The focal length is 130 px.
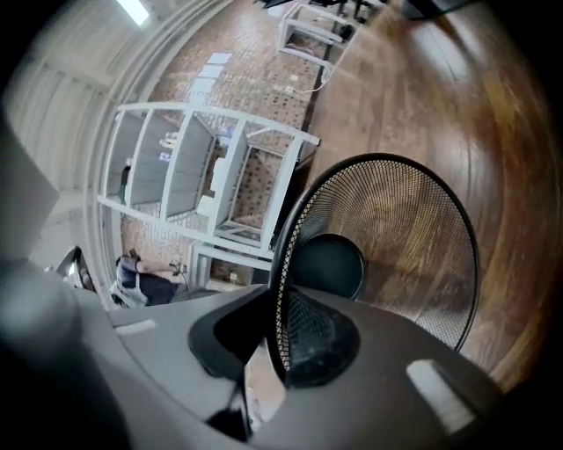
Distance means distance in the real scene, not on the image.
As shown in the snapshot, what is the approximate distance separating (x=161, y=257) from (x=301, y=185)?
1946 millimetres

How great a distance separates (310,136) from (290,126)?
0.644 metres

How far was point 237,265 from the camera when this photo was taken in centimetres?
156.3

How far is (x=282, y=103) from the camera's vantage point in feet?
3.932

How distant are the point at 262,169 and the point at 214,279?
1.509 metres

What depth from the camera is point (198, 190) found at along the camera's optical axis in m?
1.282

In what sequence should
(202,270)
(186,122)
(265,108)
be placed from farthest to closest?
(265,108) → (202,270) → (186,122)

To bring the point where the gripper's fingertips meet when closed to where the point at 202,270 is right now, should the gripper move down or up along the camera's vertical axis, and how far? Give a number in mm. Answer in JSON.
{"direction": "down", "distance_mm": 376}

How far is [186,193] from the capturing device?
108.4cm

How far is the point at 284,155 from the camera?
48.82 inches

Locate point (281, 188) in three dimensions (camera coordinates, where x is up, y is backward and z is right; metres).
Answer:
(0.227, -0.879, 0.002)

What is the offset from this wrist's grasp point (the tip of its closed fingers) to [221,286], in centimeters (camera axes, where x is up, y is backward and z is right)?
(-80.4, -145.1, -78.8)

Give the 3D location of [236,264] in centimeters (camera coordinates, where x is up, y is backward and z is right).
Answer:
(-52.2, -155.3, -56.2)

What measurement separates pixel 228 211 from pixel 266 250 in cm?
72.0

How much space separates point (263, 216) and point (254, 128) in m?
0.982

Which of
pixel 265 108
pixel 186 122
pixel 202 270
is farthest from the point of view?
pixel 265 108

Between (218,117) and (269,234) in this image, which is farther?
(218,117)

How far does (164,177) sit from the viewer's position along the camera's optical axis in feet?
3.641

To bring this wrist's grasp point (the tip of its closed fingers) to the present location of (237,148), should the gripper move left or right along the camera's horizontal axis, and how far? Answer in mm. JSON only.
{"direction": "left", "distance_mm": 299}

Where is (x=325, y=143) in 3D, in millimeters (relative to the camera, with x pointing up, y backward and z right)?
(512, -770, 283)

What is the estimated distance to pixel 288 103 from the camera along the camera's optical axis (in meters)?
1.203

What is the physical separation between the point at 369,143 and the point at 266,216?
0.997m

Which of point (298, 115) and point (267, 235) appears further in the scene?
point (298, 115)

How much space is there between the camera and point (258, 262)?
1.033m

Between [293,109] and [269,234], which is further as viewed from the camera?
[293,109]

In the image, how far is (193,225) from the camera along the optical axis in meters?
1.400

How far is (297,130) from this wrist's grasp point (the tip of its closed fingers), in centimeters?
100.3
